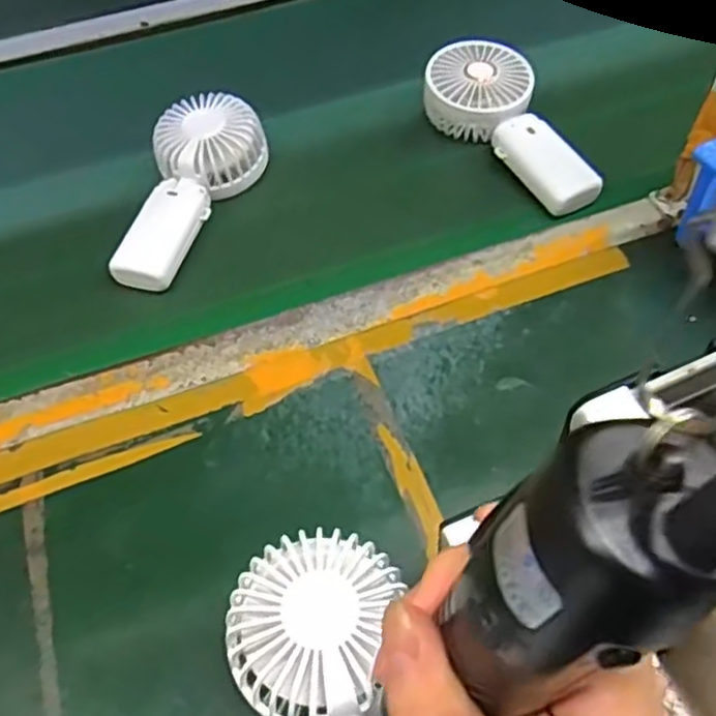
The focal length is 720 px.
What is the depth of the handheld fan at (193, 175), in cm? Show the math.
Edges: (229, 93), (162, 292)
Physical span ≈ 16.4 cm
Span in pixels = √((229 - 162)² + (292 - 93)²) = 210 px
Distance = focal length · physical span / span in pixels = 720 · 16.4 / 210 = 56.2 cm
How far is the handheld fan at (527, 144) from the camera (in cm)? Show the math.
Edges: (431, 56), (603, 185)
Physical span ≈ 17.4 cm
Span in pixels = √((603 - 431)² + (185 - 56)²) = 215 px
Distance = focal length · physical span / span in pixels = 720 · 17.4 / 215 = 58.3 cm
